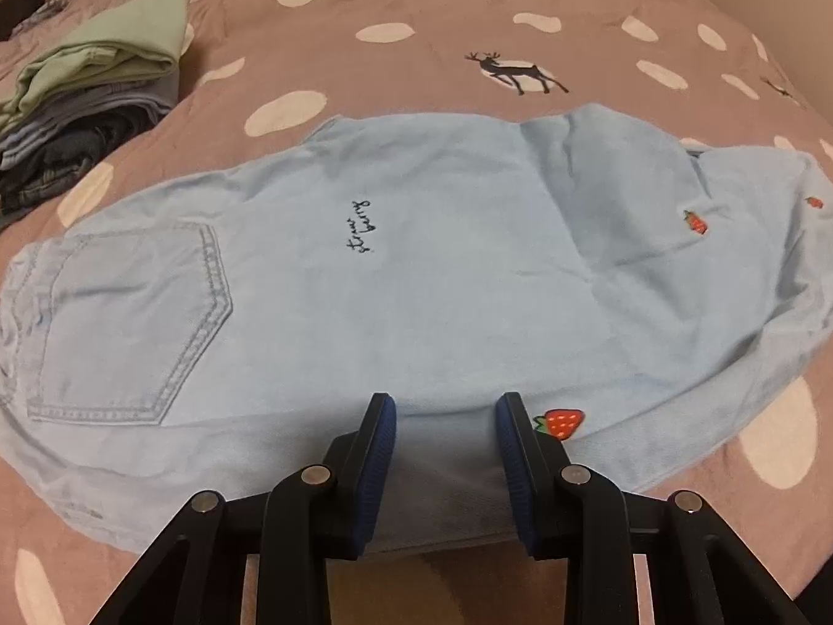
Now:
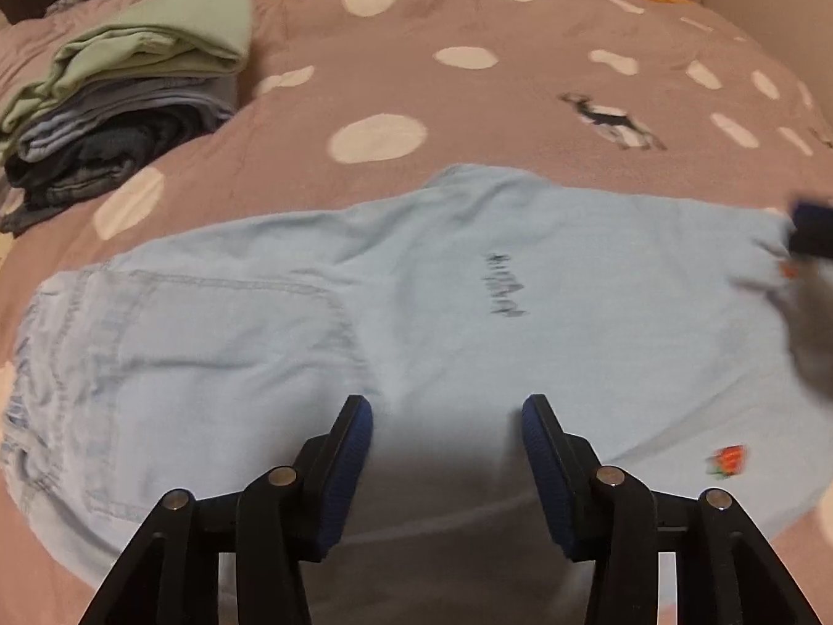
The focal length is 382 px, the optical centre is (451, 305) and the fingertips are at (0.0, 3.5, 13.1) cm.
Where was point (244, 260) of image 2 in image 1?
[153, 217]
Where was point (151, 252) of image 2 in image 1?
[90, 222]
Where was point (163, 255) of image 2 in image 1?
[98, 222]
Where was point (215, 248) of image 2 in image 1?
[134, 211]
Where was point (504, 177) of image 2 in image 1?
[368, 128]
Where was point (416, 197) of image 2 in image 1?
[290, 154]
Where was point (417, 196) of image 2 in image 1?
[291, 152]
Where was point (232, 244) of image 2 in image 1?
[146, 206]
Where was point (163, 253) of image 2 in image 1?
[98, 221]
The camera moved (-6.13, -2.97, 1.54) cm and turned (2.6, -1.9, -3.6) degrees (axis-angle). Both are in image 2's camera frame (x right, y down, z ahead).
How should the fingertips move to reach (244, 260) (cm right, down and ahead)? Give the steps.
Same point in image 1: (153, 217)
Lens distortion: too large to triangulate
Estimated depth ≈ 14.4 cm
Right of the camera ≈ -8.8 cm
Down from the camera ≈ -1.9 cm
Offset = (right, down, depth) − fingertips = (-8.8, -1.9, 14.4) − (0.0, 3.5, 13.1) = (-8.8, -5.4, 1.3) cm
Between the fingers? no
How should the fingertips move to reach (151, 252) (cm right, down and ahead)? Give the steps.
Same point in image 1: (90, 222)
Lens distortion: too large to triangulate
Estimated depth ≈ 13.6 cm
Right of the camera ≈ -14.0 cm
Down from the camera ≈ -2.5 cm
Offset = (right, down, depth) − fingertips = (-14.0, -2.5, 13.6) − (0.0, 3.5, 13.1) = (-14.0, -6.0, 0.5) cm
Between the fingers? no
